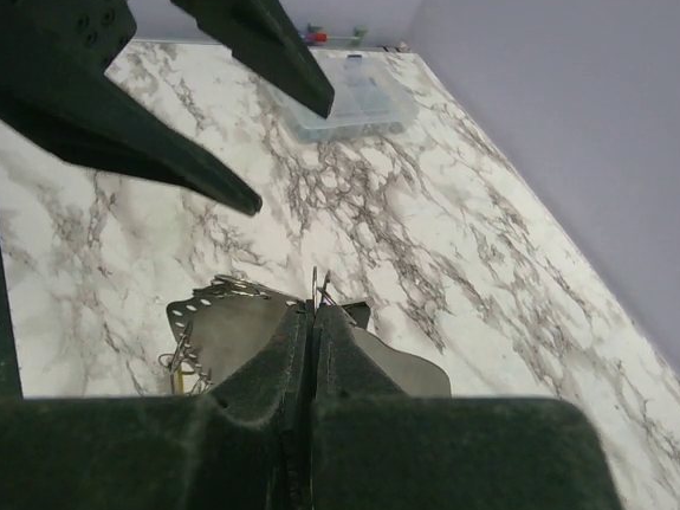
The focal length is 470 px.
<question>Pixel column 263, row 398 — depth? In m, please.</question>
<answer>Pixel column 263, row 398 sits about 0.075m away.</answer>
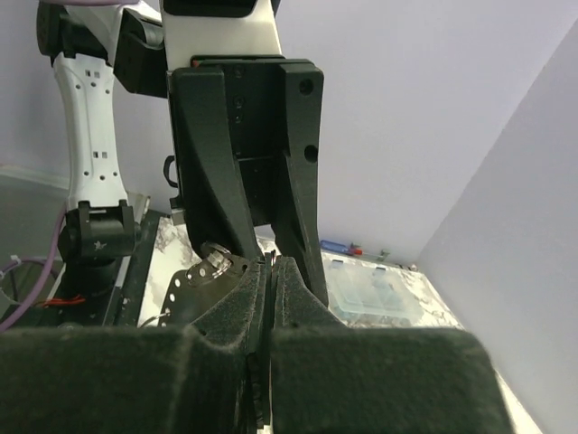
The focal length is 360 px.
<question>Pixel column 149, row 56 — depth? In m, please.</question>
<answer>Pixel column 149, row 56 sits about 0.256m away.</answer>
